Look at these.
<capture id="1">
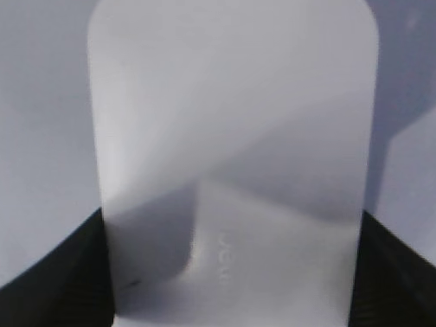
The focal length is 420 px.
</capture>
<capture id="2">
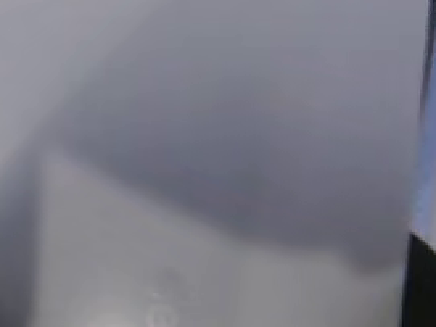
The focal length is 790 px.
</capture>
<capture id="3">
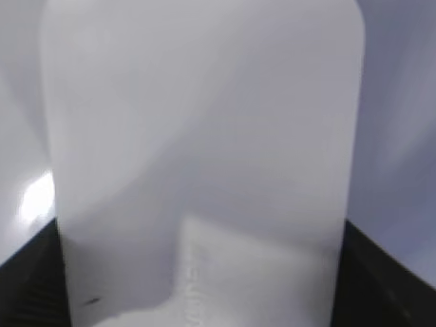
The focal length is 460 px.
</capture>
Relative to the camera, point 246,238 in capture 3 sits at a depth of 4 inches.
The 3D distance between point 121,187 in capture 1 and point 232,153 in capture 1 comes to 1 inch.
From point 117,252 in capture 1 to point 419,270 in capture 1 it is 3 inches.
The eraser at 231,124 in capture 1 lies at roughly 4 inches from the camera.
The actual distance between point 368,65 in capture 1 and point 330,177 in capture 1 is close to 1 inch.
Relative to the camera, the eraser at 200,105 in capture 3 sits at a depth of 4 inches.
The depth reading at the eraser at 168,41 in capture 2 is 4 inches.
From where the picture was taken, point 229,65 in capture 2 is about 4 inches away.
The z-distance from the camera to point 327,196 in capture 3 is 4 inches.
